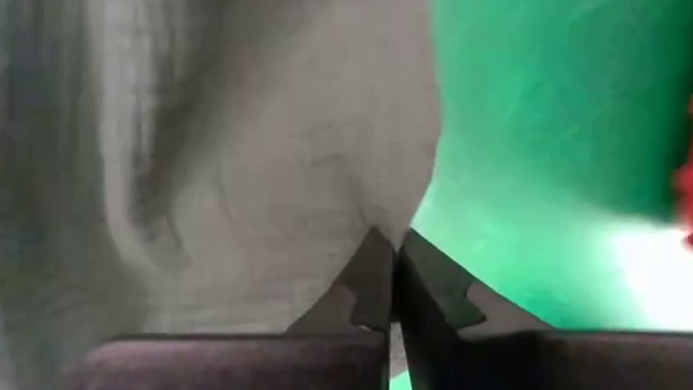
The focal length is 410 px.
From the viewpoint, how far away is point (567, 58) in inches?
6.37

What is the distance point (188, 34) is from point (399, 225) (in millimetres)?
82

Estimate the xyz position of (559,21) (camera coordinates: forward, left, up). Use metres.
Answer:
(0.156, -0.083, 0.068)

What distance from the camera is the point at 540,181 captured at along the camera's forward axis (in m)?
0.178

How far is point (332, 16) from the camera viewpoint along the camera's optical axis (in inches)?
4.91

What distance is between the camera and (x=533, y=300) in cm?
19.6

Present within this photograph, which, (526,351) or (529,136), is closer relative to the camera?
(526,351)

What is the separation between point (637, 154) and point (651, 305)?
0.300 feet

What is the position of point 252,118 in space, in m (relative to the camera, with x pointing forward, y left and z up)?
(0.132, 0.031, 0.025)

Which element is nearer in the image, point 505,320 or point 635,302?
point 505,320

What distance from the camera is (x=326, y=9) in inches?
4.87

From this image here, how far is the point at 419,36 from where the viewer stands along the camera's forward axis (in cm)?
14.0

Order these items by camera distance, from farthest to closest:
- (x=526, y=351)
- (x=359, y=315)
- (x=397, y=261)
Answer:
(x=397, y=261) → (x=359, y=315) → (x=526, y=351)

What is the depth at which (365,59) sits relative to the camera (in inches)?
5.19

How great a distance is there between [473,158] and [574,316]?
10.9cm

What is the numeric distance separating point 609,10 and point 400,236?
140 mm

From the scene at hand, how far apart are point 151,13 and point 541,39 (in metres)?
0.139

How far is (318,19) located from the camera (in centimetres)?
12.4

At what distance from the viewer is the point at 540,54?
0.159 metres

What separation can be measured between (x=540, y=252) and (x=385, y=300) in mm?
148

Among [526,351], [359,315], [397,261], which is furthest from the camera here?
[397,261]

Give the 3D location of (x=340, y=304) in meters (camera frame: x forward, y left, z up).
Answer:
(0.066, 0.001, -0.018)

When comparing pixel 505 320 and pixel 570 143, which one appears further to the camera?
pixel 570 143
